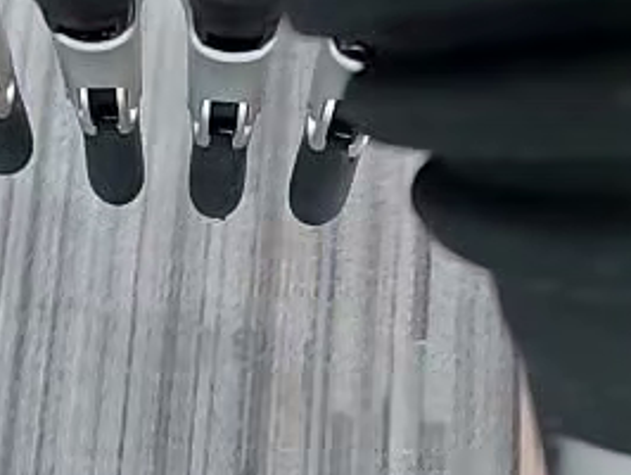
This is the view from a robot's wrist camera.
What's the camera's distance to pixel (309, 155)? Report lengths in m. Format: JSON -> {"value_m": 0.173}
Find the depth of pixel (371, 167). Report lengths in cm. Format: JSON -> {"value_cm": 74.8}
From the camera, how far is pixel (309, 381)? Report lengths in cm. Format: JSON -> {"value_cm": 66.4}
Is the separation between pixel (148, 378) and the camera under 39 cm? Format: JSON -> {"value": false}
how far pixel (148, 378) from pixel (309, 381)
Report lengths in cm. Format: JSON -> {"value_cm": 14.8}
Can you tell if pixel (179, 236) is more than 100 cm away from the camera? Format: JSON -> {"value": false}
